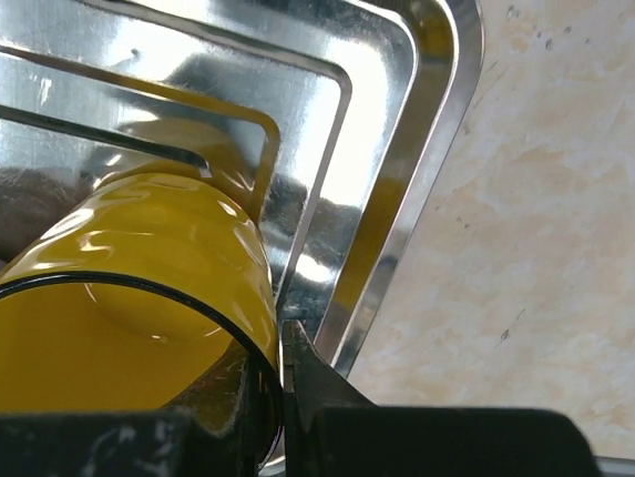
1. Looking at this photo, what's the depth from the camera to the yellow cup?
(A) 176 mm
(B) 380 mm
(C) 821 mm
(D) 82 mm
A
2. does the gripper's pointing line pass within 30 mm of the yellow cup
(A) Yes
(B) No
B
